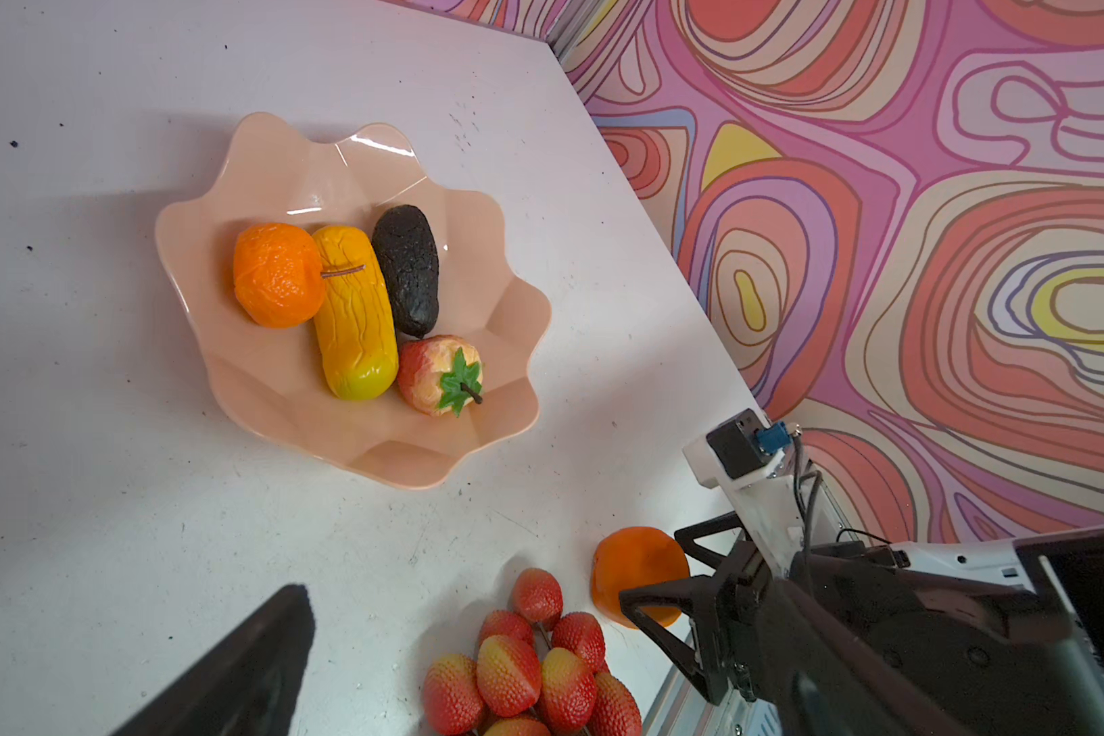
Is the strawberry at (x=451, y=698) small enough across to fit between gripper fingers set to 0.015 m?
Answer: No
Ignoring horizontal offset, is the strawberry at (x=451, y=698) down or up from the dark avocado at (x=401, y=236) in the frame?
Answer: Down
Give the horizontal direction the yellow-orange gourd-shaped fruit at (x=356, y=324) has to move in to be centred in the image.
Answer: Right
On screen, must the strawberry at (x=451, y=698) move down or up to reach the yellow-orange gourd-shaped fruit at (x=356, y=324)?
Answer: Up
